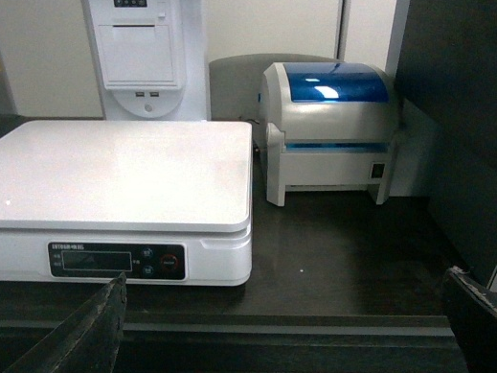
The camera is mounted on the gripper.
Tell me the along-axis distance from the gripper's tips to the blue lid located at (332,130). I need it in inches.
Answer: 15.5
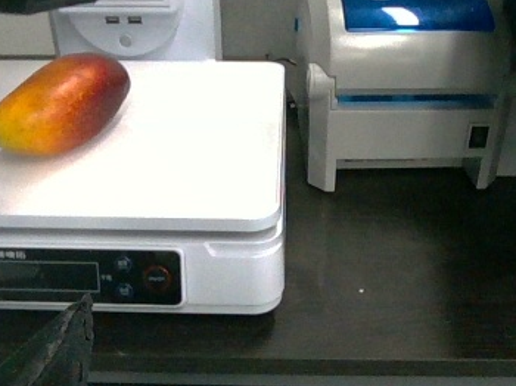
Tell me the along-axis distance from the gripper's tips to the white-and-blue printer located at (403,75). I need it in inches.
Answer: 15.4
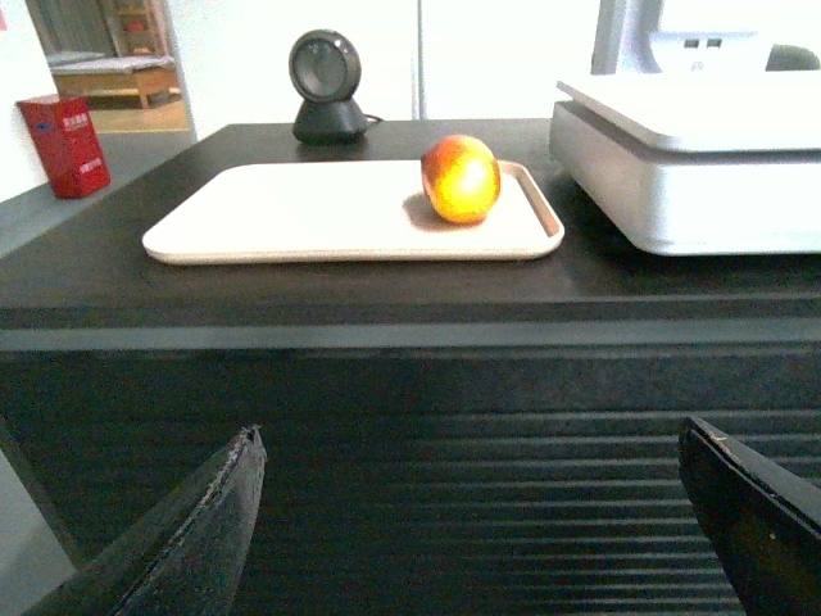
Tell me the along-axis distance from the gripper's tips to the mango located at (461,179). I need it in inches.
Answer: 12.0
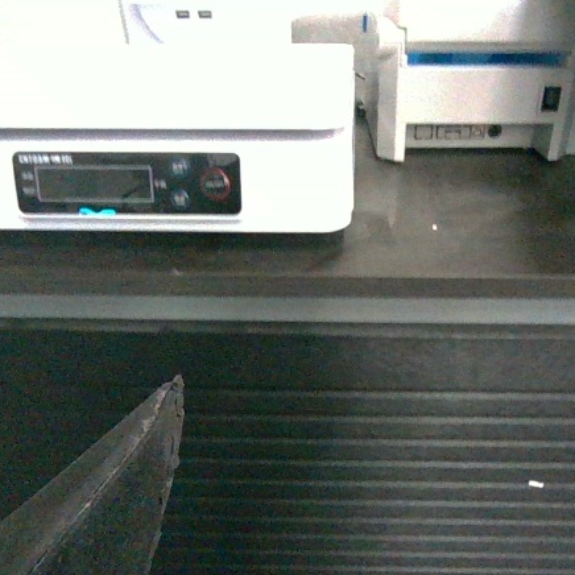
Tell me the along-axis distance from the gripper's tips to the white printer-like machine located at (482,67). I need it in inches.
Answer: 15.5
